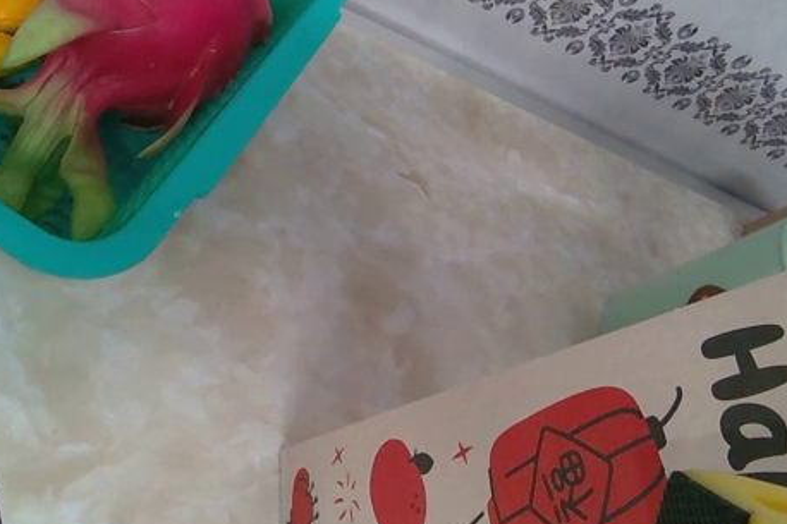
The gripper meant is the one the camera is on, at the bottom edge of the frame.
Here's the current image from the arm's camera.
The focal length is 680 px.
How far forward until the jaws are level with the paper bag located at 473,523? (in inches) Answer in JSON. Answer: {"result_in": 3.1}
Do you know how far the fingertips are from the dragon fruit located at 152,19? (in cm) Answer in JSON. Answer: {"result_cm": 26.6}
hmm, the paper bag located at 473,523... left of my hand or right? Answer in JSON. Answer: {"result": "right"}
